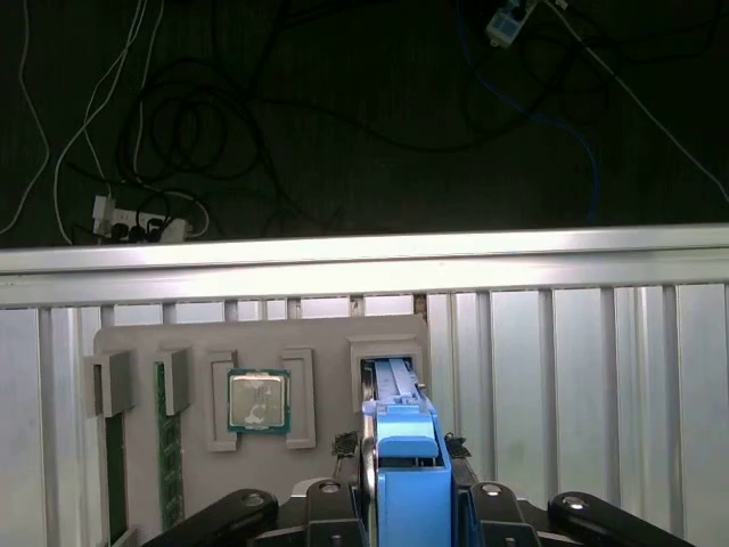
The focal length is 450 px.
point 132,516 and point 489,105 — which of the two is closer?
point 132,516

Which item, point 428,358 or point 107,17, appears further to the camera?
point 107,17

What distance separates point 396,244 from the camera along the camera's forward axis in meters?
0.282

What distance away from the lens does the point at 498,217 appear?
1106mm

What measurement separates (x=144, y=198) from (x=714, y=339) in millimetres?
1153

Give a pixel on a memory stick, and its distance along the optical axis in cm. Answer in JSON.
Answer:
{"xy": [169, 457], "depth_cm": 26.1}

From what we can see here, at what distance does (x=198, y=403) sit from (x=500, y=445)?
189 millimetres

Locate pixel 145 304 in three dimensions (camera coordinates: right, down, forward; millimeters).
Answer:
(-138, 16, 283)

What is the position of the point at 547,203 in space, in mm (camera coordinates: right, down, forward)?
(451, -186, 1107)

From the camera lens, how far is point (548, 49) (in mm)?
1095

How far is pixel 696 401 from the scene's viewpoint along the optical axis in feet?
0.930

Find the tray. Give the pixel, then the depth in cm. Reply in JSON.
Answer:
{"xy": [332, 343], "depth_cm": 27.5}

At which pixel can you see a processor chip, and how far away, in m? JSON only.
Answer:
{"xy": [259, 401], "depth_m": 0.264}

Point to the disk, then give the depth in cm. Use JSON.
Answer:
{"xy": [407, 484], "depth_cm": 12.2}

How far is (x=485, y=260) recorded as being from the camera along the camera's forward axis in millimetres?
283

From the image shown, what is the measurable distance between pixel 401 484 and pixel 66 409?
10.10 inches

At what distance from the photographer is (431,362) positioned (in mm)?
283

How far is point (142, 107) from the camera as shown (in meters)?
1.107

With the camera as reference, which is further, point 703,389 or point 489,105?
point 489,105

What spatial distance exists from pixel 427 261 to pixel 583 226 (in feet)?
3.199

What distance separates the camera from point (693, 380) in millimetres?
283
